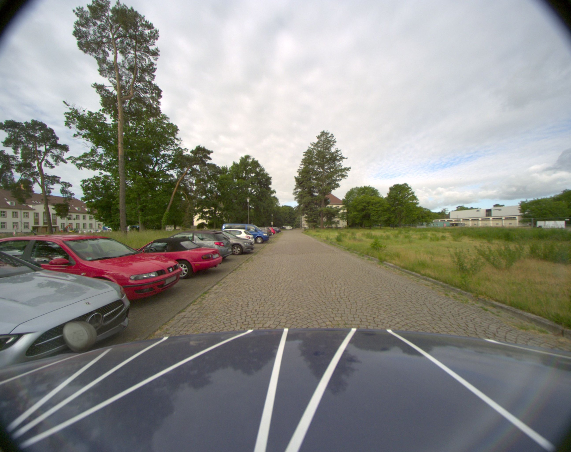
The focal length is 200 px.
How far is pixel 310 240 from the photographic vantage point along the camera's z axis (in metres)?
23.5

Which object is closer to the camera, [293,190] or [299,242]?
[299,242]

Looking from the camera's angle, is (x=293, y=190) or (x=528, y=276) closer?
(x=528, y=276)

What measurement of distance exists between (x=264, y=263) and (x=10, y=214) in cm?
11110

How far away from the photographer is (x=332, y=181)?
5577cm

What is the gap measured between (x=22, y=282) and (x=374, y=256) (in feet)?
35.2

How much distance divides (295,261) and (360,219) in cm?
6030

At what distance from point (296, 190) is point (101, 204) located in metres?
55.0

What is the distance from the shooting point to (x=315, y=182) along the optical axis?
58715mm

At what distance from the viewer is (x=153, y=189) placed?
45.3 metres

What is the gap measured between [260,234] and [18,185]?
47.5m

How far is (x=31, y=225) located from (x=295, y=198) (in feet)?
323

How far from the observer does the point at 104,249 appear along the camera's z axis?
15.8ft

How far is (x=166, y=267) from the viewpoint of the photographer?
193 inches

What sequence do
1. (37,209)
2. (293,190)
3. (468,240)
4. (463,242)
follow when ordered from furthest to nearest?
(37,209) → (293,190) → (468,240) → (463,242)

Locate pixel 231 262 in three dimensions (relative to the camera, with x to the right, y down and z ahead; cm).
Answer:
(-270, 169, 984)

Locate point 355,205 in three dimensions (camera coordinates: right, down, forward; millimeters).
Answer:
(23405, -7735, 67674)

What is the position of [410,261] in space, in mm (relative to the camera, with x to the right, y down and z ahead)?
(5190, 1403, 8419)

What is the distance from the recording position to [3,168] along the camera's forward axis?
33376mm

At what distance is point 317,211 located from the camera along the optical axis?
6025 cm

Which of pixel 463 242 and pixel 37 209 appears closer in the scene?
pixel 463 242

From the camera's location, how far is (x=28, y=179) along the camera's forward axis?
3657 cm

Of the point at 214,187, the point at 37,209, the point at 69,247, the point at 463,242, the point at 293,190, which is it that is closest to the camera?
the point at 69,247
